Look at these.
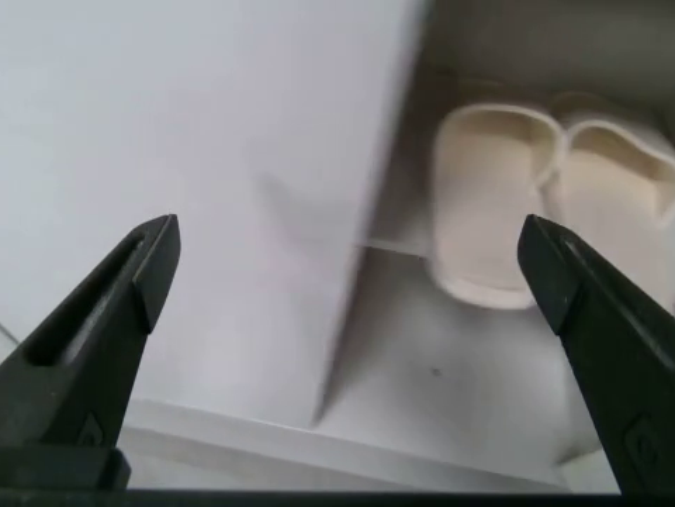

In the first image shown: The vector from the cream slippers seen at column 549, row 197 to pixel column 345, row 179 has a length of 9.0 inches.
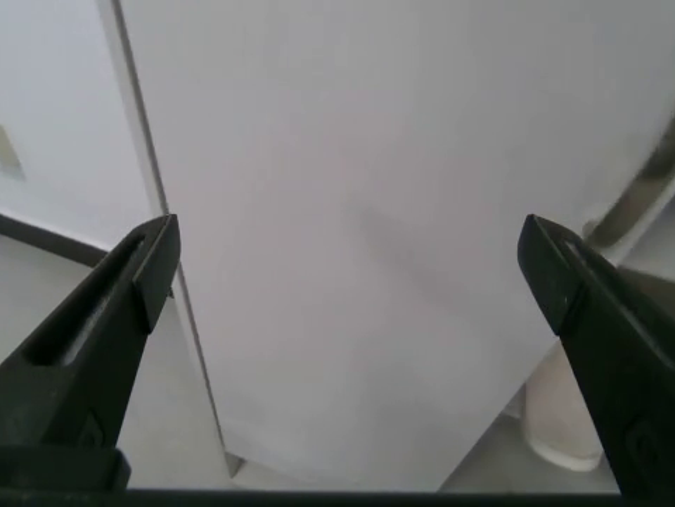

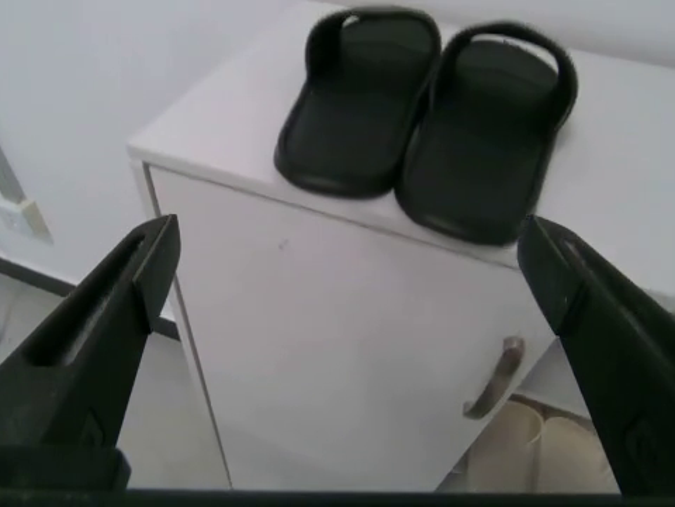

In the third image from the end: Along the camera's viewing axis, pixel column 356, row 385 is 19.5 inches out.
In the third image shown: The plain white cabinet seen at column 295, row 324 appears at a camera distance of 14.1 inches.
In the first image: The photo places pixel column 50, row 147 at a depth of 7.5 inches.
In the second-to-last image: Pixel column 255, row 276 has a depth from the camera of 13.7 inches.
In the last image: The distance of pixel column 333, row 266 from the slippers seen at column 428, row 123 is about 4.3 inches.
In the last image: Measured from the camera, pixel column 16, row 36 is 25.8 inches away.
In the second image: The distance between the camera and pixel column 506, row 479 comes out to 25.7 inches.
